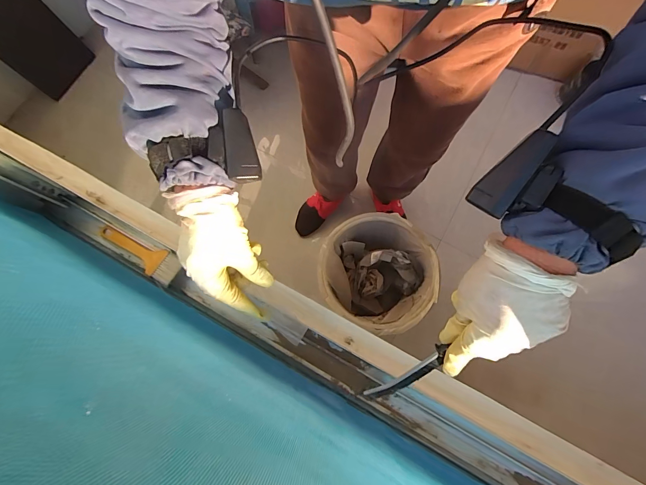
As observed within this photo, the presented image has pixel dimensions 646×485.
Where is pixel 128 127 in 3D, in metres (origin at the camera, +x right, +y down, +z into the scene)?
(-0.185, -0.110, 0.312)

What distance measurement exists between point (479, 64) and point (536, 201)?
0.354 m

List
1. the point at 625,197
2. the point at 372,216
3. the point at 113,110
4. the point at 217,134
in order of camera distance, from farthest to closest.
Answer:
1. the point at 113,110
2. the point at 372,216
3. the point at 217,134
4. the point at 625,197

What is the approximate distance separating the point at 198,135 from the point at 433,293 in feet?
1.908

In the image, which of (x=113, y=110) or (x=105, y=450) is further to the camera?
(x=113, y=110)

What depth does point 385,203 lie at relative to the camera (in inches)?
38.62

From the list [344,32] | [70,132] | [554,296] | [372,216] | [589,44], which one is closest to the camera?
[554,296]

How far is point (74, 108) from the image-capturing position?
1.176m

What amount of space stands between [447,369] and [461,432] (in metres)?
0.147

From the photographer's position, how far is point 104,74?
48.32 inches

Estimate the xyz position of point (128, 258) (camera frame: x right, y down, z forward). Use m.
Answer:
(-0.276, 0.023, 0.464)

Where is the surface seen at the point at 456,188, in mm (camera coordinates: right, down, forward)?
(464, -188, 1135)

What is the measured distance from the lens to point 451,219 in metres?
1.122

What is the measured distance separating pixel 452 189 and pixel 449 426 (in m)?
0.887

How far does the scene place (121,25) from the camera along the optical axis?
285mm

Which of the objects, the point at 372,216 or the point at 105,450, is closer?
the point at 105,450

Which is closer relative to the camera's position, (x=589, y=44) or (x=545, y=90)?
(x=589, y=44)

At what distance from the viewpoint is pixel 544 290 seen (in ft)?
0.824

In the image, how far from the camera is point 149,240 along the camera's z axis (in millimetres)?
482

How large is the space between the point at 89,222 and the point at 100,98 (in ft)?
3.194

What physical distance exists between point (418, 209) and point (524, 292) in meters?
0.881

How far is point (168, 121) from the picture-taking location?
298 millimetres

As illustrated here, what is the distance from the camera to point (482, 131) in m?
1.131
